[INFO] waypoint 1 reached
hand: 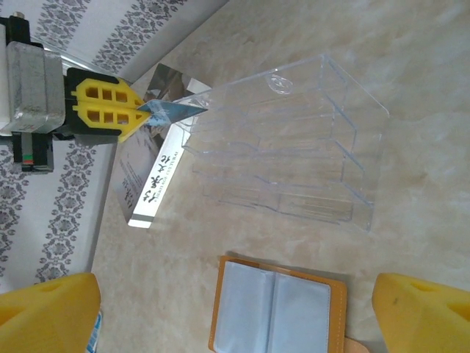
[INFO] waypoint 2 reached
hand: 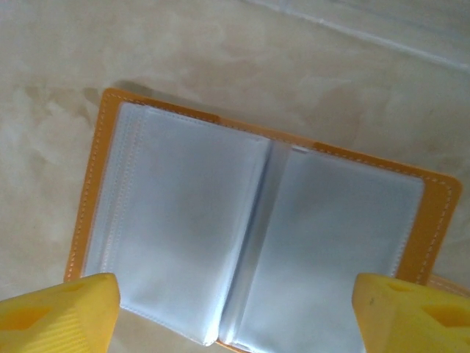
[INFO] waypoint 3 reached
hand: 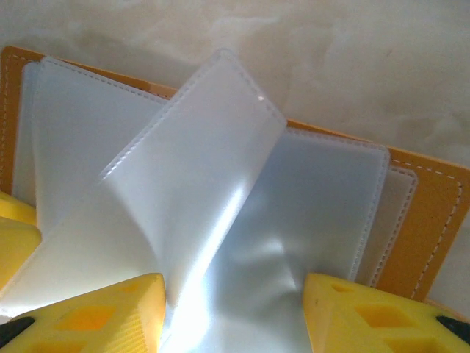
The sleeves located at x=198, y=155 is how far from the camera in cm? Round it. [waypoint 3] The sleeves located at x=198, y=155 sits about 9 cm away.
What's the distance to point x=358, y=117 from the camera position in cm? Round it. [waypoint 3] About 9 cm from the camera.
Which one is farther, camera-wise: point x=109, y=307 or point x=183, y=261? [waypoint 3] I'd go with point x=183, y=261.
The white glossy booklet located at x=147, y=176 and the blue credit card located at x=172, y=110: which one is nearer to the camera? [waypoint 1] The blue credit card is closest.
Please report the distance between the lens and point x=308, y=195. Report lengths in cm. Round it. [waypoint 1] It's about 28 cm away.
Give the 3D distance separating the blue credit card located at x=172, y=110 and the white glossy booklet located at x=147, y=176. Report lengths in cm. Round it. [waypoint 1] My estimate is 25 cm.
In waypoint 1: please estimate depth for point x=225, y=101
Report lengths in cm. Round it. It's 43 cm away.
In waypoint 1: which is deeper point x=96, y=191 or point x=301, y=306 That's point x=96, y=191.
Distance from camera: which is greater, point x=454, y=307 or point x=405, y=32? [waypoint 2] Probably point x=405, y=32.
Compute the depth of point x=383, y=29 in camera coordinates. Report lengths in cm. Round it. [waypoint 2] Approximately 12 cm.
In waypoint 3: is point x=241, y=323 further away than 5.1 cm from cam Yes.
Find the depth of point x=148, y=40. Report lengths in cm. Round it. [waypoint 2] The depth is 14 cm.
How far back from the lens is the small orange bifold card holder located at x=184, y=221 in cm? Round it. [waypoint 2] The camera is 13 cm from the small orange bifold card holder located at x=184, y=221.
